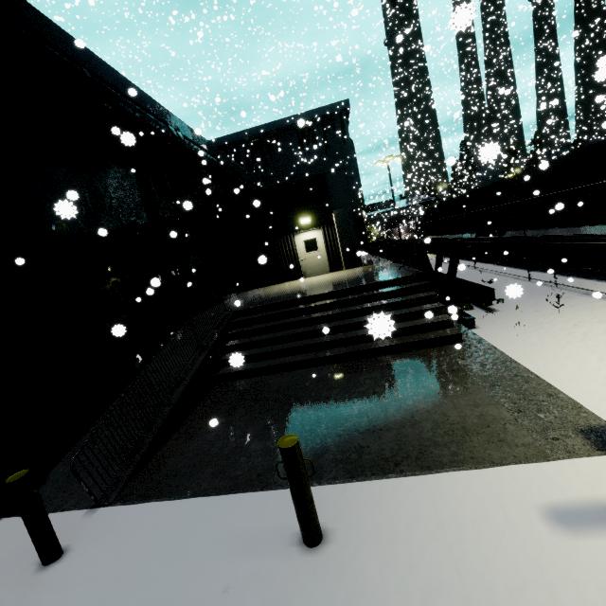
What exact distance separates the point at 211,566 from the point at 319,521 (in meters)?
1.19

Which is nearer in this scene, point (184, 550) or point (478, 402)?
point (184, 550)

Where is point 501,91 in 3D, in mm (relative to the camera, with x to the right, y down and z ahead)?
(6250, -6668, 9547)

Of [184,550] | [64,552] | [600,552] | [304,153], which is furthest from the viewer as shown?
[304,153]

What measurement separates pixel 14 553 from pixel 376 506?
4.67 meters

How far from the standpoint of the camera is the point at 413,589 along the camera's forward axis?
99.9 inches

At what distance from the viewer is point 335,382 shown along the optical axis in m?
6.82

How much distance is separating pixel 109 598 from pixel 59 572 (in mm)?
961

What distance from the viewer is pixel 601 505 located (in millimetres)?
2873

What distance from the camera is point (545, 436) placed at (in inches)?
155

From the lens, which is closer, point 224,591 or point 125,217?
point 224,591

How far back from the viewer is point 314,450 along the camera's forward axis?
15.4ft

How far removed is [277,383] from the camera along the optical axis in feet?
24.4

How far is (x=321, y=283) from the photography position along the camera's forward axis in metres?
12.7

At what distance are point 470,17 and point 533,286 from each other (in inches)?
470

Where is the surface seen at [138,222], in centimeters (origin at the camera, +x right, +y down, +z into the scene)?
(-652, -321, 1202)

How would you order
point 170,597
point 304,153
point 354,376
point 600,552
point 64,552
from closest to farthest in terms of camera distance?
point 600,552
point 170,597
point 64,552
point 354,376
point 304,153

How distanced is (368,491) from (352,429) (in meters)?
1.39

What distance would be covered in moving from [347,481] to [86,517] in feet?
12.1

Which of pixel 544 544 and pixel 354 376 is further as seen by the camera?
pixel 354 376

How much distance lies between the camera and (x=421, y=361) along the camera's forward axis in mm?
6887

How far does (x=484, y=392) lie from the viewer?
17.0 feet

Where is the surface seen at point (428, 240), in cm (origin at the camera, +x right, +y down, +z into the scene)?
(276, -138, 666)
